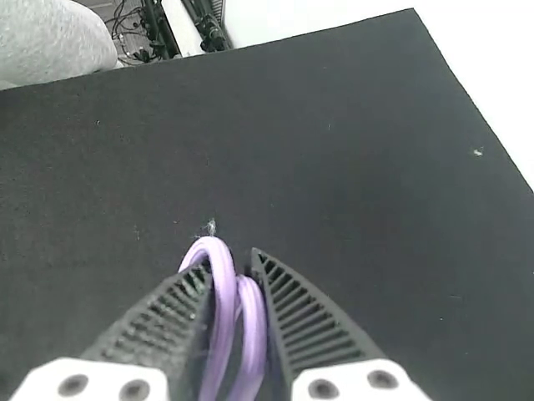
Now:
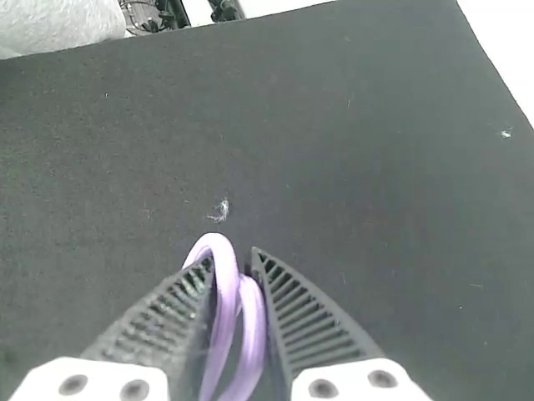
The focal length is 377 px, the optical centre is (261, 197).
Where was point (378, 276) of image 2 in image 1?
[361, 290]
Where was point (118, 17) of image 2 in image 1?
[110, 49]
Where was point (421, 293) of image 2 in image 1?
[403, 306]
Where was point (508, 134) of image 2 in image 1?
[480, 153]
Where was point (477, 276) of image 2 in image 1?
[456, 287]
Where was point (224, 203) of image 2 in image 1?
[211, 223]
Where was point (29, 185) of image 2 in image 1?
[22, 210]
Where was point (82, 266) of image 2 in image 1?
[73, 287]
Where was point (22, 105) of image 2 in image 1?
[17, 133]
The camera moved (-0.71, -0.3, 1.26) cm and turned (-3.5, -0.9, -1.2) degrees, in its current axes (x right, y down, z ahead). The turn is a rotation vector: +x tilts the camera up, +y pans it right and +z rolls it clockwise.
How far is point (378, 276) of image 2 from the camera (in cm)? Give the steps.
Match in image 1: (361, 290)
Lens distortion: small
With the camera's turn undone = (361, 290) rotated by (3.5, 0.9, 1.2) degrees = (364, 268)
Parallax in x = 364 - 378 = -14 px
Pixels from centre = 364 - 261 = 103 px
Depth = (focal length * move right - pixels from centre * move ahead) / parallax = (377 * (-0.71) - 103 * 1.26) / (-14) = (-267.67 - 129.78) / (-14) = -397.45 / (-14) = 28.4 cm
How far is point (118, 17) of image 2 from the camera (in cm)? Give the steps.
Match in image 1: (110, 49)
Lens distortion: small
With the camera's turn undone = (110, 49) rotated by (3.5, 0.9, 1.2) degrees = (116, 20)
Parallax in y = 20 - 17 = 3 px, too small to triangulate
Depth by eye: about 43.4 cm
